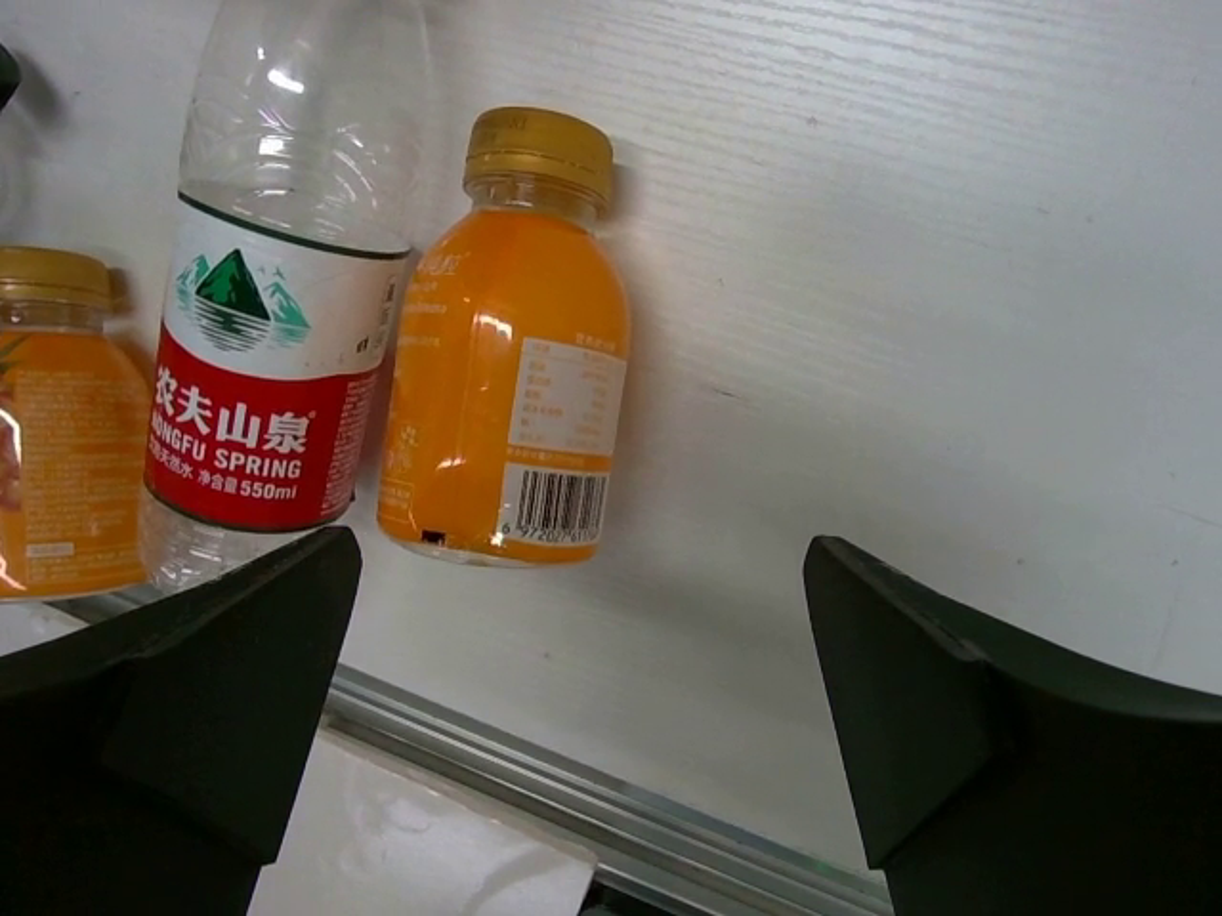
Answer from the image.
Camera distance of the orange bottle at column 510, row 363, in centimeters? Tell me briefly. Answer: In camera coordinates, the orange bottle at column 510, row 363 has a depth of 18.8 cm.
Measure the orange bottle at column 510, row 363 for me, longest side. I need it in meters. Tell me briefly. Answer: The estimate for the length of the orange bottle at column 510, row 363 is 0.118 m.
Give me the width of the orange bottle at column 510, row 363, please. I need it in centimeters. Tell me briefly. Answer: The breadth of the orange bottle at column 510, row 363 is about 6.2 cm.
